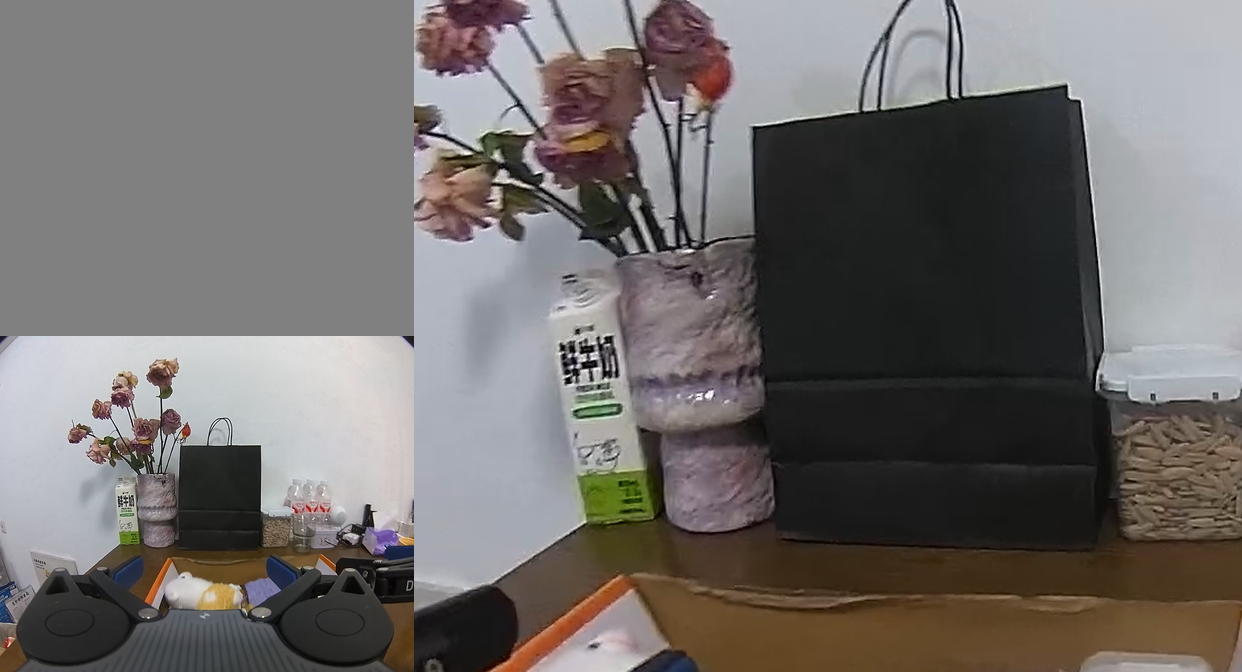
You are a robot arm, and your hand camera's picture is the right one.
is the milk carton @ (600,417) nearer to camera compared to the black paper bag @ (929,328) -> no
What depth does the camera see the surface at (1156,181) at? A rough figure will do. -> 61 cm
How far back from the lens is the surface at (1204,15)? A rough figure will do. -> 57 cm
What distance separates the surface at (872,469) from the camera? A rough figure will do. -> 62 cm
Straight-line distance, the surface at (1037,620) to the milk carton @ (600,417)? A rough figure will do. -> 50 cm
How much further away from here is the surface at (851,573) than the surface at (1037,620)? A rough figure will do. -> 23 cm
